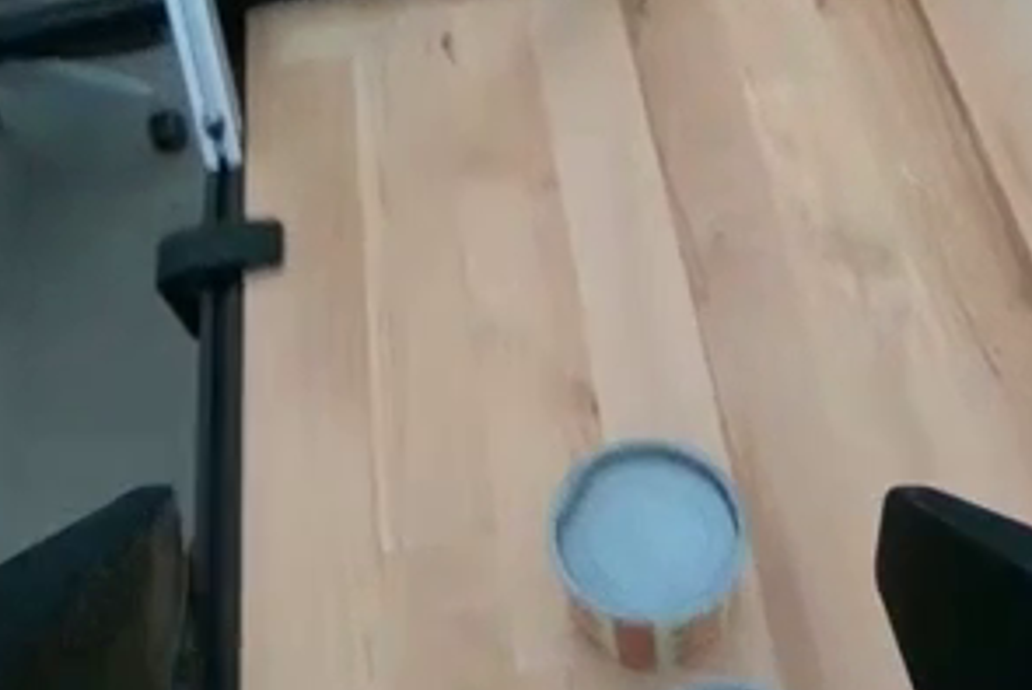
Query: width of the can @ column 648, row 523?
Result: Approx. 61 mm
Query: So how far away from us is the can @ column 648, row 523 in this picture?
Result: Approx. 378 mm
